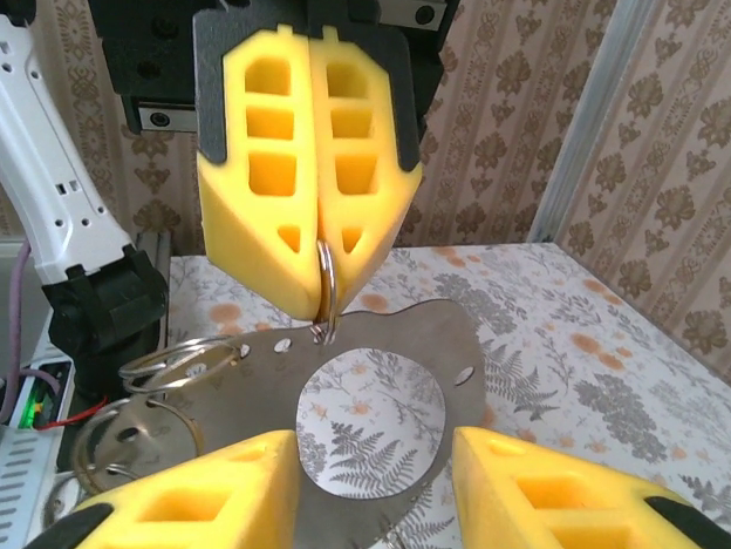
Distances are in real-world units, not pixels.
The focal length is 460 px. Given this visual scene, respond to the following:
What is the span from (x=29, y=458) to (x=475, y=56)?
0.759 m

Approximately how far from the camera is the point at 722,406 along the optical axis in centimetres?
57.3

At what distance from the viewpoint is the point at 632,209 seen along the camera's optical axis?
78.4cm

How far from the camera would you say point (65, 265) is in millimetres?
358

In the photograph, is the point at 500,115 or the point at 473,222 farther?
the point at 473,222

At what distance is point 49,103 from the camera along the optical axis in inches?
14.31

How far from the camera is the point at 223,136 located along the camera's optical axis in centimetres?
9.7

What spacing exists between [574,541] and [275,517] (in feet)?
0.146

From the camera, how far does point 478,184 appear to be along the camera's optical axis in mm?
863

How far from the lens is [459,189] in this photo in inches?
33.73

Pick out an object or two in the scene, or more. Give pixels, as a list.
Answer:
- flat silvery plate (386, 346)

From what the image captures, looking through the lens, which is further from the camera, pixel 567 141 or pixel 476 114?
pixel 567 141

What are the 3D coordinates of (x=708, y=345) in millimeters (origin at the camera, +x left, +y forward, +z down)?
(-517, 675, 107)

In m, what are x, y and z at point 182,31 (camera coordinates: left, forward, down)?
(0.049, 0.122, -0.065)

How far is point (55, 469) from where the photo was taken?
0.386 m

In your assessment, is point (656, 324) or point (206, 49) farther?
point (656, 324)

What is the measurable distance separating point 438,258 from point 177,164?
0.439 metres

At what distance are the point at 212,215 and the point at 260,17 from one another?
50 mm
